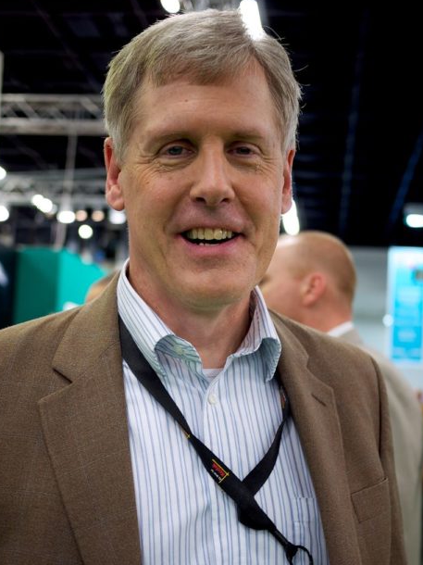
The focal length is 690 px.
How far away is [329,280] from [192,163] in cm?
194

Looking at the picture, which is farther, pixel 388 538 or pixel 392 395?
pixel 392 395

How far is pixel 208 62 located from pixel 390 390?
172 centimetres

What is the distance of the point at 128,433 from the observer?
1375mm

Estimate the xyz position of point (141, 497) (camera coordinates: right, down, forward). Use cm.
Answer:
(-14, 43, 138)

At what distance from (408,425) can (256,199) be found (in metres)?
1.60

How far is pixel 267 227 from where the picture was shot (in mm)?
1538

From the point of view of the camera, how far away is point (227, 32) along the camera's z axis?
1528mm

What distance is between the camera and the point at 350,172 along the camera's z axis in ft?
42.7

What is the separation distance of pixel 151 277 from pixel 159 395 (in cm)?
27

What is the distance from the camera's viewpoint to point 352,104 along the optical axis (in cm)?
969

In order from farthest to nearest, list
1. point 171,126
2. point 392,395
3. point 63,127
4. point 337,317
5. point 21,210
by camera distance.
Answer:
point 21,210 > point 63,127 > point 337,317 > point 392,395 > point 171,126

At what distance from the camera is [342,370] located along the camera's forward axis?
1790 mm

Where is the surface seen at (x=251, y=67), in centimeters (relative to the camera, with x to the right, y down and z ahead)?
(9, -47, 152)

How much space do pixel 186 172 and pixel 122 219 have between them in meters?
15.4

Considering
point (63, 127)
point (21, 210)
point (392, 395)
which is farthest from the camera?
point (21, 210)

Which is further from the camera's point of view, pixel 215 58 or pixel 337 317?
pixel 337 317

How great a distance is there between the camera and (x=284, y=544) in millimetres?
1427

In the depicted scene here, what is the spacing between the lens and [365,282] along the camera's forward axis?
19.1 metres

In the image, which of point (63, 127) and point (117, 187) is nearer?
point (117, 187)

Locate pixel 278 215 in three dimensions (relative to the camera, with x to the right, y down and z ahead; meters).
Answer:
(0.15, -0.15, 1.59)

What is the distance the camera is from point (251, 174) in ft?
4.95

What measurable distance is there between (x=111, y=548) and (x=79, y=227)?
17597mm
